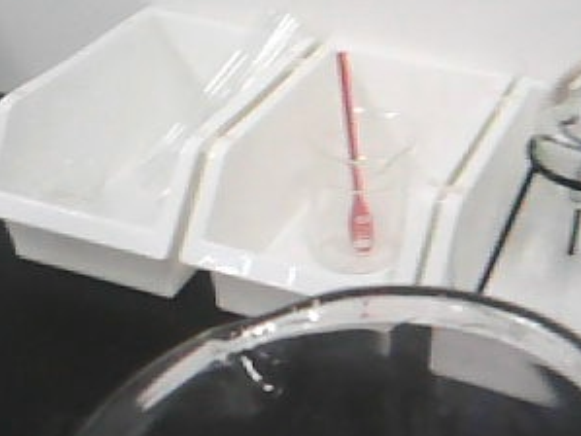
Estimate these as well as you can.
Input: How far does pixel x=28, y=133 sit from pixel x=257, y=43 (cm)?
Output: 19.3 cm
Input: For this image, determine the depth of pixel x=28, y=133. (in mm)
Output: 691 mm
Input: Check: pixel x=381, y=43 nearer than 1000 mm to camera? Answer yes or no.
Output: yes
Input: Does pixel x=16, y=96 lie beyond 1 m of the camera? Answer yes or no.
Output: no
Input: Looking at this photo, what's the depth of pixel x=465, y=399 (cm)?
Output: 12.0 cm
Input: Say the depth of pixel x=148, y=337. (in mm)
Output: 637 mm
